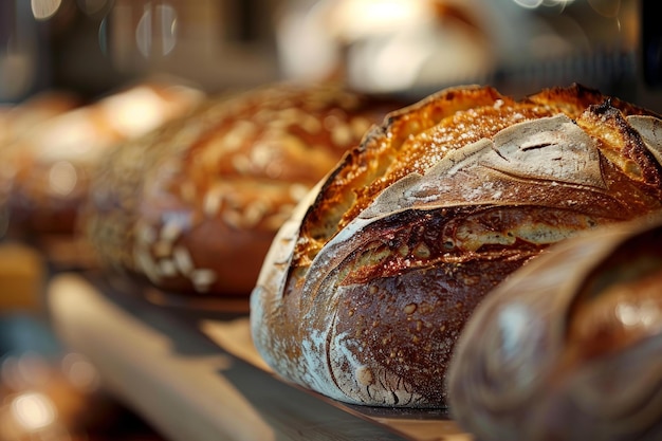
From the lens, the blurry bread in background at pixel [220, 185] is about 0.957 m away.
